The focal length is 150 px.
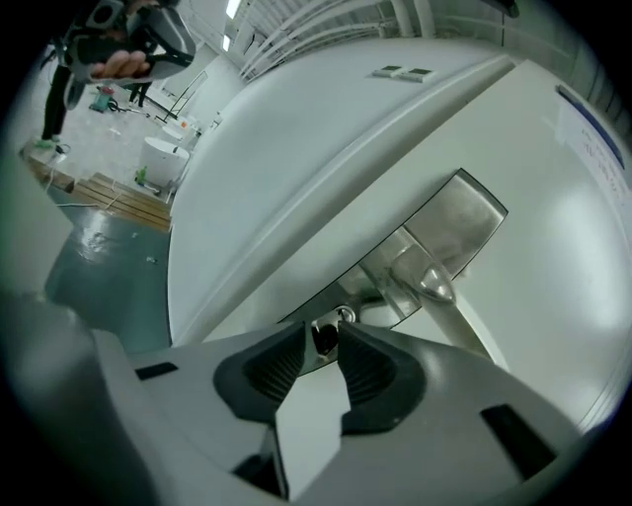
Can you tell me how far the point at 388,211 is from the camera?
6.99 inches

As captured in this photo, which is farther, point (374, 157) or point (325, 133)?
point (325, 133)

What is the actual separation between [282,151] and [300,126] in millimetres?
123

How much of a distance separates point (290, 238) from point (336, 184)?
131 millimetres

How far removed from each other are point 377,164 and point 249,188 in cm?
38.9

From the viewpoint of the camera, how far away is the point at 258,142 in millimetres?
533

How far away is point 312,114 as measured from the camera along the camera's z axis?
16.24 inches

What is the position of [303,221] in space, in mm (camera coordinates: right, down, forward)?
(-24, -52, 268)

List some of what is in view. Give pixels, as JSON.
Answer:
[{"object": "white door", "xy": [553, 277]}, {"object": "small dark key", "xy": [321, 340]}, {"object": "brushed-metal lock plate", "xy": [462, 215]}]

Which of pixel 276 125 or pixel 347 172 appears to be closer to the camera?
pixel 347 172

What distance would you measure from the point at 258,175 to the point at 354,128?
1.032ft

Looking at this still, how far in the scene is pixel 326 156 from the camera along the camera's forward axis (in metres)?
0.31

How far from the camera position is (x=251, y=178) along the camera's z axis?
17.86 inches

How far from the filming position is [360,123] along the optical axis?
0.973 ft

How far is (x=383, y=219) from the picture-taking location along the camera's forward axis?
177 millimetres

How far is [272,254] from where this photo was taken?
11.38 inches

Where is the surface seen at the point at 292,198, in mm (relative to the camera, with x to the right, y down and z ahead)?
(-54, -117, 324)

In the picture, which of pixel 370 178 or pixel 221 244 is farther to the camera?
pixel 221 244
